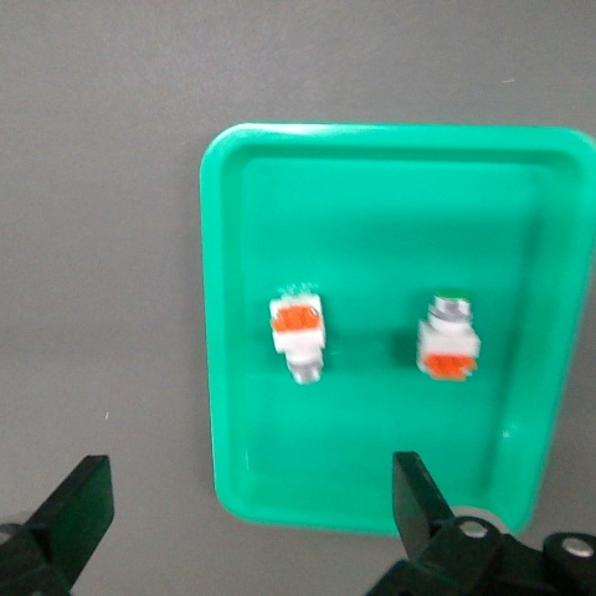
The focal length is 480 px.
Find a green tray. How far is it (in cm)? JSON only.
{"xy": [368, 216], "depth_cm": 35.0}
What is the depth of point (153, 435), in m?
0.437
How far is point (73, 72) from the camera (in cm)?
33.7
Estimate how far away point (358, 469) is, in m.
0.425
